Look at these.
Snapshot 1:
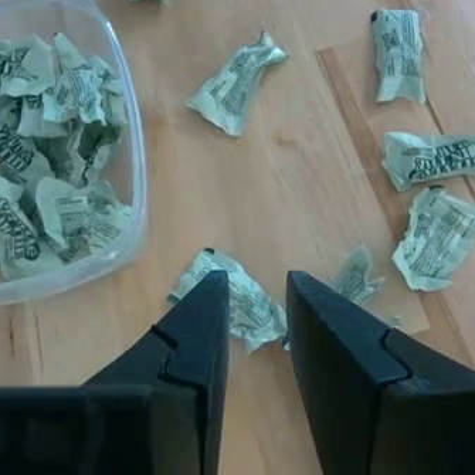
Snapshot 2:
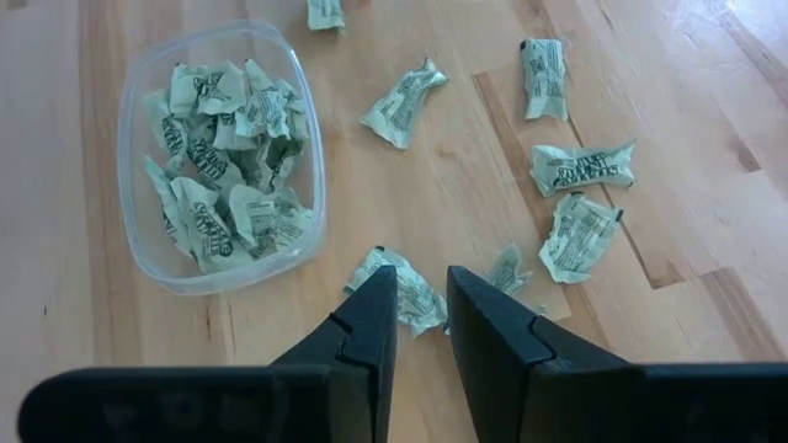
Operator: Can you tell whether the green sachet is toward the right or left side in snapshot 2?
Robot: right
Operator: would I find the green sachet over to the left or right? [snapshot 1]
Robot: right
